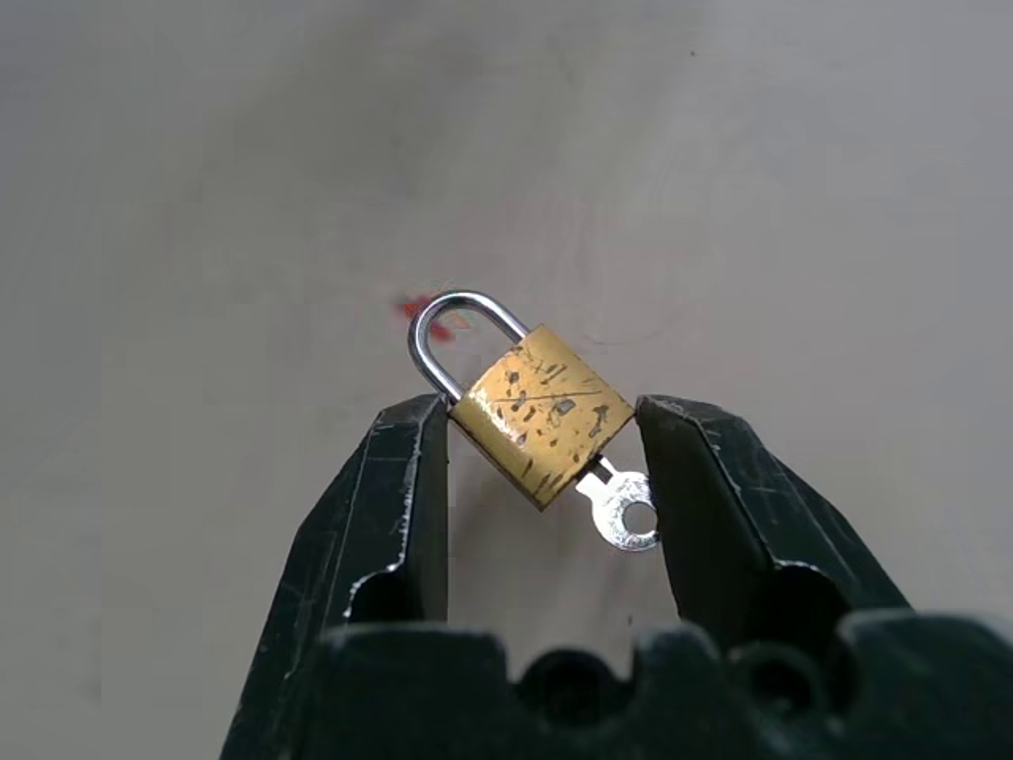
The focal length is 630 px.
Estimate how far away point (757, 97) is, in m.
0.17
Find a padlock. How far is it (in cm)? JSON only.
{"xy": [540, 412], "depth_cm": 10.3}
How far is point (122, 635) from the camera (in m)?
0.10
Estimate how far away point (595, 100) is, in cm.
16.3
